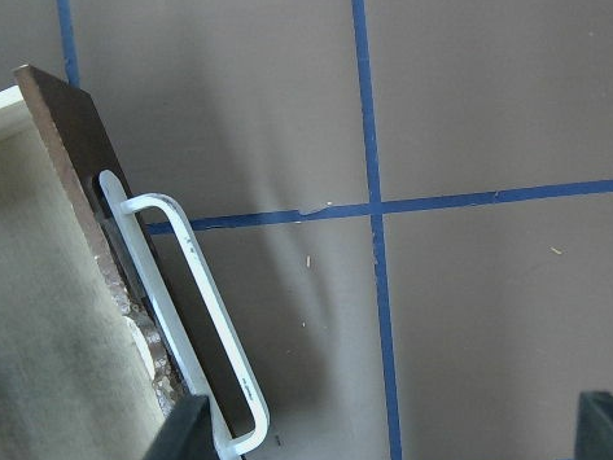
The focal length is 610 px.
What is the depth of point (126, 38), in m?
0.488
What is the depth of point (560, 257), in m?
0.498
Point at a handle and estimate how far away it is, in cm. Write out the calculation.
Position in the image: (125, 206)
Endpoints: (141, 196), (249, 450)
Size in pixels = √((249 − 141)² + (450 − 196)²) = 276 px
Real size ≈ 16.2 cm
Distance = focal length × real size ÷ size in pixels = 610 × 16.2 ÷ 276 = 35.8 cm
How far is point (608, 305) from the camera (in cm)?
50.2
